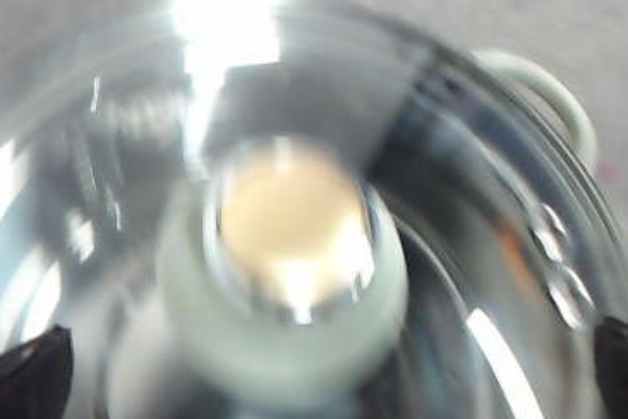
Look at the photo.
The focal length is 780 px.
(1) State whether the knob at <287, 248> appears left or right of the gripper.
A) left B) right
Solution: A
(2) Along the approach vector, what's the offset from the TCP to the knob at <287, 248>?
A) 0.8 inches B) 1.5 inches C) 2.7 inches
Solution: C
